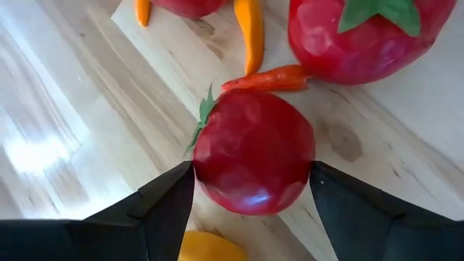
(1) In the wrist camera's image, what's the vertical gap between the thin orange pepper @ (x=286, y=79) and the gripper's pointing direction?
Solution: 37 millimeters up.
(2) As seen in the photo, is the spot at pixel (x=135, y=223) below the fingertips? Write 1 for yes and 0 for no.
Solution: 1.
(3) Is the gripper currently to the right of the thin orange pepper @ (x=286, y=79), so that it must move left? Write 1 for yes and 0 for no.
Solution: 0
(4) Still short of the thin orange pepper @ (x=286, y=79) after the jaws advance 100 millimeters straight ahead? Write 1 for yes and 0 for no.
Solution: 0
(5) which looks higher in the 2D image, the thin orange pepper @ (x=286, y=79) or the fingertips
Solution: The thin orange pepper @ (x=286, y=79).
